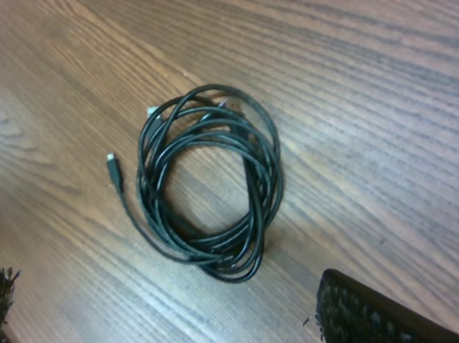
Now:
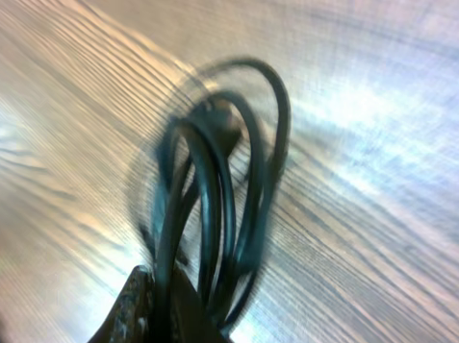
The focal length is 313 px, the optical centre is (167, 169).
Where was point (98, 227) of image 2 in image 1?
[103, 220]
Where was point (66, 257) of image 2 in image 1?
[69, 248]
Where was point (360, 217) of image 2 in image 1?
[342, 214]
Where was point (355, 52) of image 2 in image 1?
[340, 70]
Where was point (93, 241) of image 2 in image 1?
[97, 234]
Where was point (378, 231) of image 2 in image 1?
[357, 226]
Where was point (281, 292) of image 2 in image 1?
[271, 281]
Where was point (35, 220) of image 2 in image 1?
[40, 213]
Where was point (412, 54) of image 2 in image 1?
[387, 74]
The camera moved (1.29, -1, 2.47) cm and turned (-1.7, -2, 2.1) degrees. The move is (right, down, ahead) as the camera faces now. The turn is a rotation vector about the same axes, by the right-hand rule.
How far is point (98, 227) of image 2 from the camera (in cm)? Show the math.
Match in image 1: (103, 220)
Lens distortion: small
Corrected for the turn = (103, 220) rotated by (1.7, 2, -2.1) degrees = (116, 212)
Shift in x = 116 − 98 = 18 px
Pixels from centre = 116 − 167 = -51 px
Depth = (focal length × move right − pixels from centre × move ahead) ÷ shift = (313 × 1.29 − (-51) × 2.47) ÷ 18 = (403.77 − (-125.97)) ÷ 18 = 529.74 ÷ 18 = 29.4 cm
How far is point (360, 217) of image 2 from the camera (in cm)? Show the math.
Match in image 1: (342, 214)
Lens distortion: small
Corrected for the turn = (342, 214) rotated by (1.7, 2, -2.1) degrees = (357, 199)
Shift in y = 199 − 217 = -18 px
Pixels from centre = 199 − 169 = 30 px
Depth = (focal length × move down − pixels from centre × move ahead) ÷ shift = (313 × (-1) − 30 × 2.47) ÷ (-18) = (-313 − 74.1) ÷ (-18) = -387.1 ÷ (-18) = 21.5 cm
